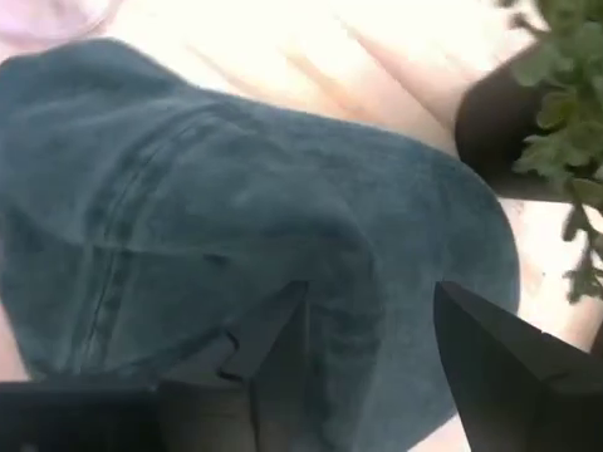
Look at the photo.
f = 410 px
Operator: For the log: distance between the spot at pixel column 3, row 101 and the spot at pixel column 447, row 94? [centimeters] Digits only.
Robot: 18.2
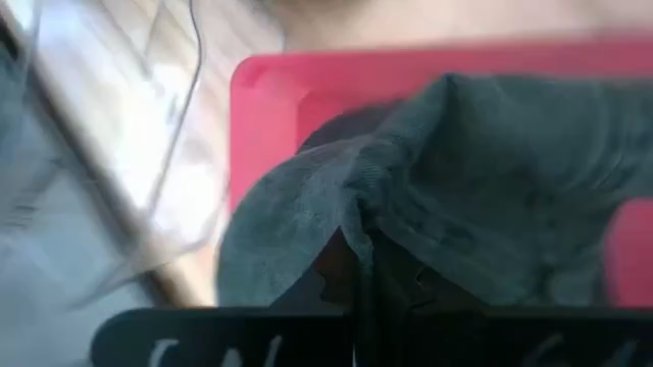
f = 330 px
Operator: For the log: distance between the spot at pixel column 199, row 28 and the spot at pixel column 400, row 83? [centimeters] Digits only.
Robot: 20.0
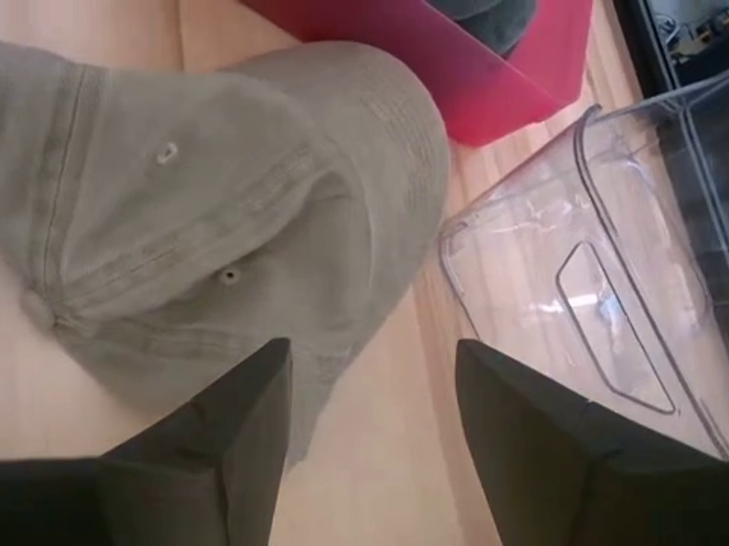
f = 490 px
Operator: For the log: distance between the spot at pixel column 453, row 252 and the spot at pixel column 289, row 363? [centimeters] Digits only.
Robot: 20.8
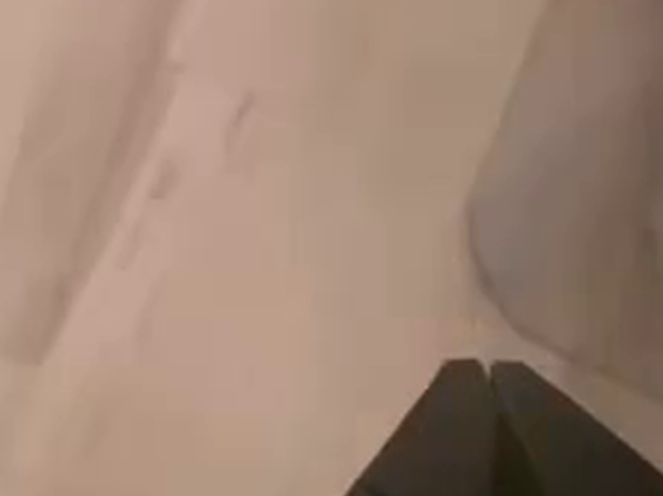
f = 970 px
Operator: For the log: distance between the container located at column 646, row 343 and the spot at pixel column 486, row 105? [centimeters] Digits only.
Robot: 7.0
